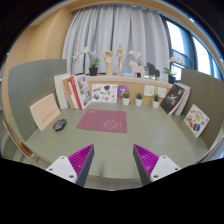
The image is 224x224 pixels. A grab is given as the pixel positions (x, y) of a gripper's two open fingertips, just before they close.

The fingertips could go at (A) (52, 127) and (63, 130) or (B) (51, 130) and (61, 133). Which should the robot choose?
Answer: A

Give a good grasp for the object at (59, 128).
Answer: [[52, 127], [64, 128]]

